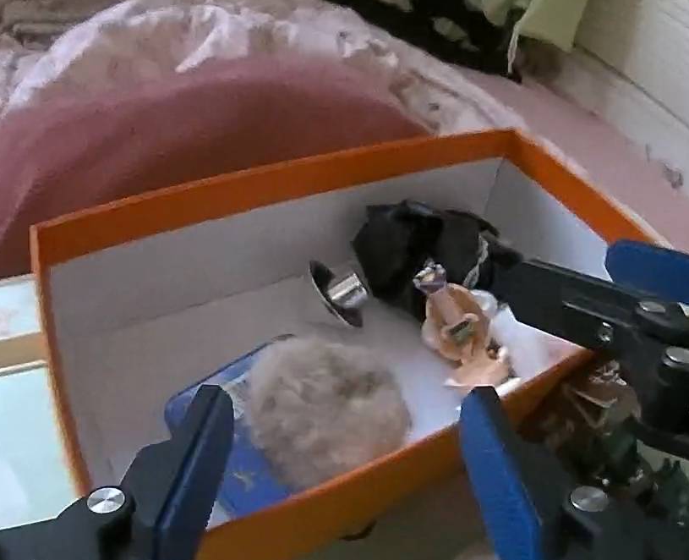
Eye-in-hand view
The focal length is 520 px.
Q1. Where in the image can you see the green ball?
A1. not in this picture

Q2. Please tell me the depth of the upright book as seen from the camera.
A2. not found

